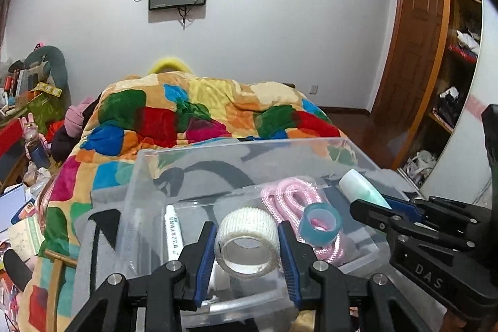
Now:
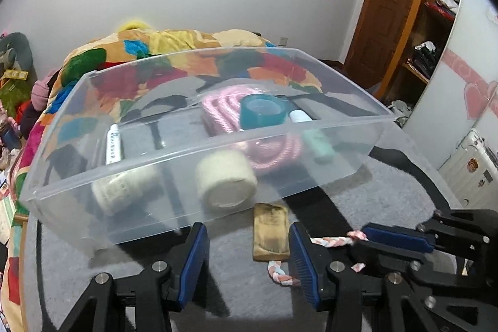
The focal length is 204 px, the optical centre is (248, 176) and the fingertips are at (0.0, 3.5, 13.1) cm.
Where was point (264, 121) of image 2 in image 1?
[323, 234]
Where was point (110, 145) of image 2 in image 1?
[171, 232]
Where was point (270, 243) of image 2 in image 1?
out of view
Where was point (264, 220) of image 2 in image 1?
[304, 318]
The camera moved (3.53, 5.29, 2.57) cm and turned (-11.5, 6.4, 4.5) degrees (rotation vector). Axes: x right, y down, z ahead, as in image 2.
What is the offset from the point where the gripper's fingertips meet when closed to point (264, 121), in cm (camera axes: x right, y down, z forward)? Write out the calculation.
Same point in image 1: (323, 234)
Lens distortion: too large to triangulate
Estimated depth: about 14.8 cm
Right of the camera = (x - centre x) * depth / focal length = (264 - 248) * 14.8 / 204 = 1.2 cm
Down from the camera = (y - centre y) * depth / focal length = (121 - 176) * 14.8 / 204 = -4.0 cm
Offset = (right, down, depth) - fingertips = (1.2, -4.0, 14.8) - (0.0, 3.5, 13.1) = (1.2, -7.5, 1.7) cm
If I closed now, would that point be between the fingertips? no
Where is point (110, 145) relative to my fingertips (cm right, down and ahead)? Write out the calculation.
Same point in image 1: (171, 232)
Lens distortion: too large to triangulate
Estimated depth: about 16.0 cm
Right of the camera: about -13.1 cm
Down from the camera: about -2.9 cm
Offset = (right, down, depth) - fingertips = (-13.1, -2.9, 16.0) - (0.0, 3.5, 13.1) = (-13.1, -6.4, 2.9) cm
If I closed now, would that point be between the fingertips? no
